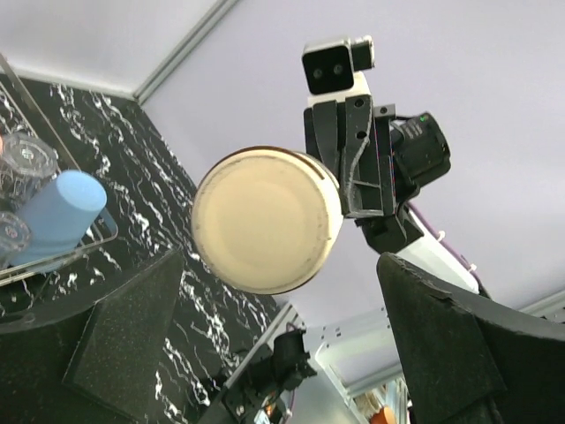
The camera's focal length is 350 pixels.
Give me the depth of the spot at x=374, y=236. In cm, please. About 39.8 centimeters.
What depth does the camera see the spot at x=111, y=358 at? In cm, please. About 9.0 centimeters.
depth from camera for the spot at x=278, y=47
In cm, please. About 86.2 centimeters.
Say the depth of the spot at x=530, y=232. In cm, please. About 76.8 centimeters.
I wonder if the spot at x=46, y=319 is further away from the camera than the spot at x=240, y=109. No.
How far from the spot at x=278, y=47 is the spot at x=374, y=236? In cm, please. About 65.5 centimeters.
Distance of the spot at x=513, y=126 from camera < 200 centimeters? Yes.
